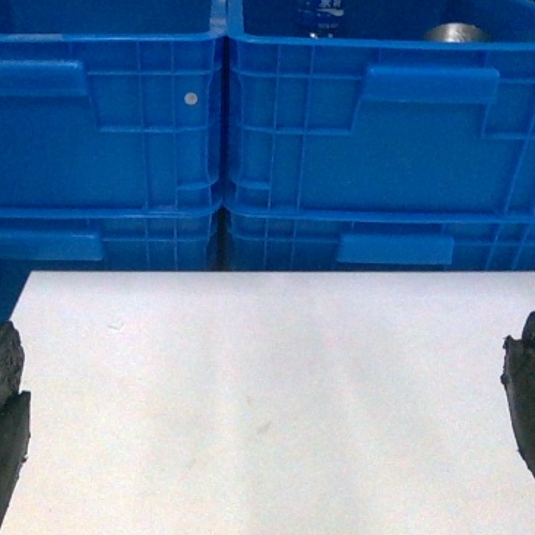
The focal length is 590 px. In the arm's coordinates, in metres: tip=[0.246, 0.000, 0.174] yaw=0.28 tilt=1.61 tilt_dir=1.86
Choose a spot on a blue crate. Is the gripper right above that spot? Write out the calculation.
Blue crate: pixel (16, 84)
Spot straight below the gripper: below the image
Error right in the image ~ -0.162 m
Error up in the image ~ 0.362 m
Image right, in the arm's axes = (cos(yaw), sin(yaw)) = (cos(0.28), sin(0.28)) = (0.961, 0.276)
Image up, in the arm's axes = (-sin(yaw), cos(yaw)) = (-0.276, 0.961)
Move = error right * image right + error up * image up = -0.162 * (0.961, 0.276) + 0.362 * (-0.276, 0.961) = (-0.256, 0.303) m
Goal = tip + move = (0.246, 0.000) + (-0.256, 0.303) = (-0.010, 0.303) m
Distance to move = sqrt((-0.256)**2 + 0.303**2) = 0.397 m
Lined up (within 0.02 m)? 0.397 >= 0.02, so no
